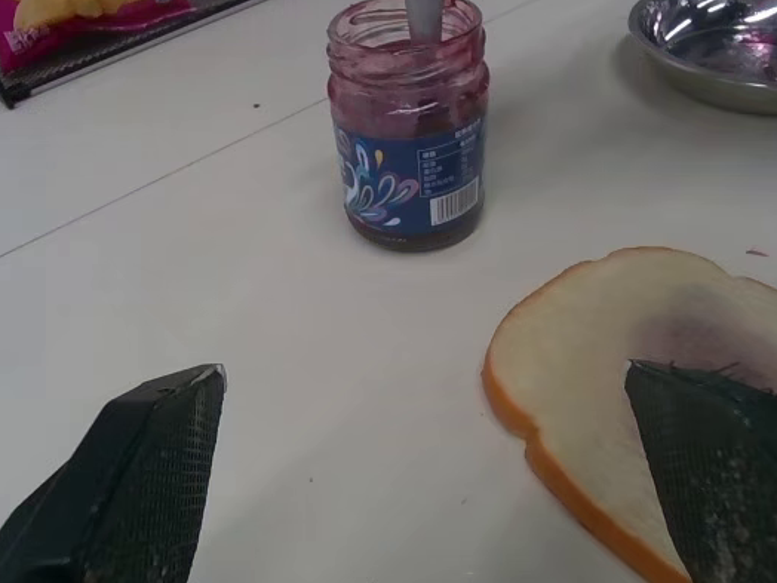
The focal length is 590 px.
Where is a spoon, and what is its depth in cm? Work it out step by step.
Position in the image: (423, 2)
Edges: (406, 8), (443, 6)
Apparent size = sqrt((443 - 406)^2 + (8 - 6)^2) = 37 px
Physical size ≈ 1.2 cm
Distance from the camera = focal length * physical size / apparent size = 590 * 1.2 / 37 = 19.1 cm
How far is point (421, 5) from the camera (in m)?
0.187
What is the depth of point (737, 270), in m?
0.209
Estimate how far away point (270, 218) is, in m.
0.256
